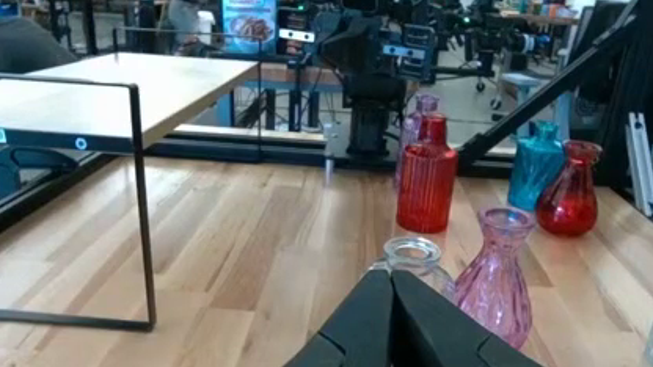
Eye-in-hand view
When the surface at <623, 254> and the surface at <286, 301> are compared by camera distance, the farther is the surface at <623, 254>.
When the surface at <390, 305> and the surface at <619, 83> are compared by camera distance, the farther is the surface at <619, 83>.
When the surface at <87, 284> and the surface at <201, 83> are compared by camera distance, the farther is the surface at <201, 83>.
